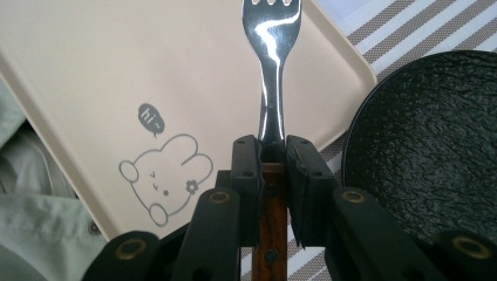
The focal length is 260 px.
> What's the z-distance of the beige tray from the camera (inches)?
roughly 9.3 inches
